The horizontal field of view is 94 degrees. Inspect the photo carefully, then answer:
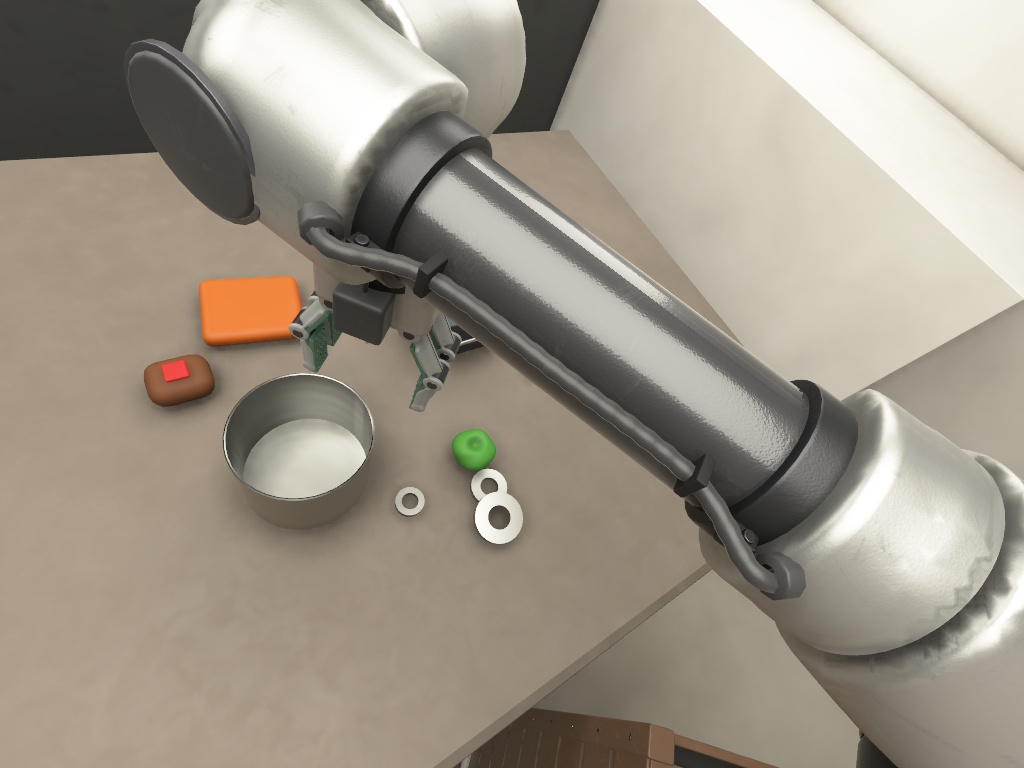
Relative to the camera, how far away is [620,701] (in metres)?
1.287

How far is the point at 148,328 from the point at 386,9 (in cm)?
66.6

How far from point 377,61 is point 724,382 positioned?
0.445ft

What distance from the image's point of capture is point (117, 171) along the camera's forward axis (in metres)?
0.764

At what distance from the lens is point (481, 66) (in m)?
0.191

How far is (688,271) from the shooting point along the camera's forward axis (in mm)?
1359

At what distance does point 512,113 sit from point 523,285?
1598 mm

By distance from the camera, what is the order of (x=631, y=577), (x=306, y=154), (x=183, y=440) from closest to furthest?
(x=306, y=154) < (x=183, y=440) < (x=631, y=577)

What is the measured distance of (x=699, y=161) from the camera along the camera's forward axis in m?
1.234

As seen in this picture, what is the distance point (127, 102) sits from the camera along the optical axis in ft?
3.281

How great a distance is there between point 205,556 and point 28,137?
102.5cm

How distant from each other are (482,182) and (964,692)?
193 millimetres

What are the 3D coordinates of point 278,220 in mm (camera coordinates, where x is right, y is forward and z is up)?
(-74, 153, 52)

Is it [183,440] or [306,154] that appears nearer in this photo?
[306,154]

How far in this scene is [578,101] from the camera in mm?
1509

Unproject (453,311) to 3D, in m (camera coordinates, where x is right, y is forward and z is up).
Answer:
(-0.019, 0.159, 0.024)

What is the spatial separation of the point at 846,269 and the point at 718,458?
44.65 inches

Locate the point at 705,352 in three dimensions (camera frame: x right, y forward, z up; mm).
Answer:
(58, 144, 9)

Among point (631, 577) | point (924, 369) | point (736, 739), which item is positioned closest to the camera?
point (631, 577)

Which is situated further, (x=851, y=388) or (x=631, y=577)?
(x=851, y=388)

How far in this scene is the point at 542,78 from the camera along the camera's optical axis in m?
1.460

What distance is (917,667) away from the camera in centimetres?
12.9

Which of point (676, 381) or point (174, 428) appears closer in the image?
point (676, 381)
